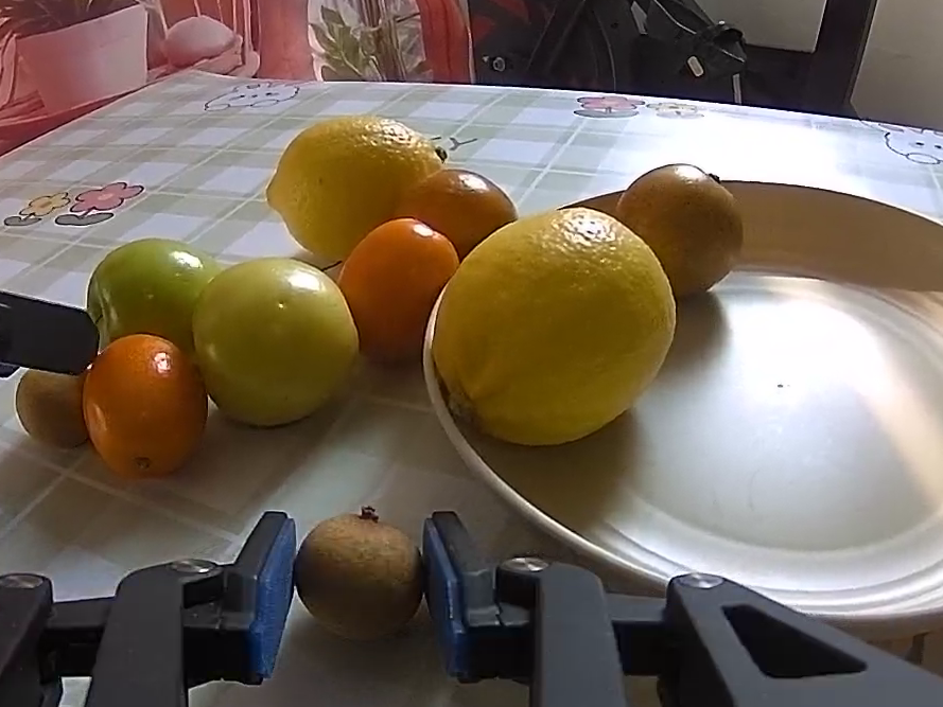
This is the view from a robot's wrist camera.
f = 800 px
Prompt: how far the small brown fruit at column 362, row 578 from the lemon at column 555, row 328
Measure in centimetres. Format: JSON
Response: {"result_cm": 7}

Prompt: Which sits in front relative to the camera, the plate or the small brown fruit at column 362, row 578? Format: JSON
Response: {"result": "small brown fruit"}

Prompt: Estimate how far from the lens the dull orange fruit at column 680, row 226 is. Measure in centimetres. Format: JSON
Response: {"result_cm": 22}

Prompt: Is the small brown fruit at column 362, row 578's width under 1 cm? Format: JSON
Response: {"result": false}

